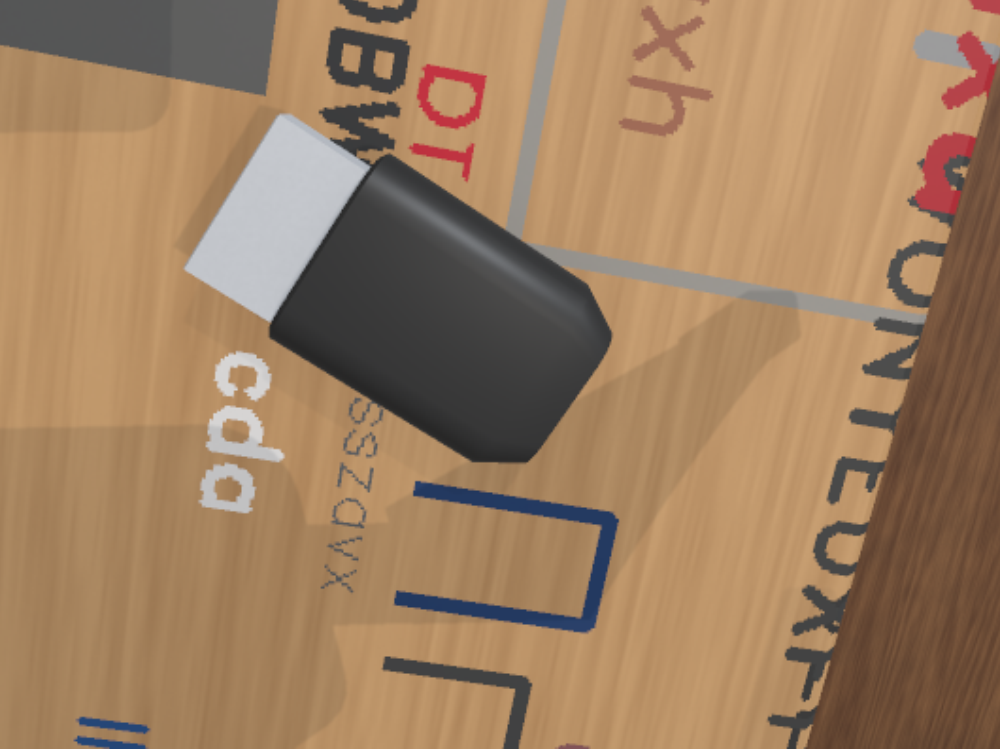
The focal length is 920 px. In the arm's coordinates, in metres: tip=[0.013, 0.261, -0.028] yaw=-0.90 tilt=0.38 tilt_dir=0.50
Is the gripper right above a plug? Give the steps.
Plug: at (404, 293)
Going straight down, the gripper lands at: (483, 370)
Gap right in the picture ≈ -0.010 m
Gap up in the picture ≈ 0.010 m
Picture right, in the arm's axes = (cos(yaw), sin(yaw)) = (cos(-0.90), sin(-0.90)) = (0.622, -0.783)
Picture up, in the arm's axes = (-sin(yaw), cos(yaw)) = (0.783, 0.622)
Move = gap right * picture right + gap up * picture up = -0.010 * (0.622, -0.783) + 0.010 * (0.783, 0.622) = (0.002, 0.014) m
New position = tip + move = (0.013, 0.261) + (0.002, 0.014) = (0.015, 0.275) m
Distance to move = sqrt(0.002^2 + 0.014^2) = 0.014 m
Lined up (within 0.02 m)? 0.014 < 0.02, so yes
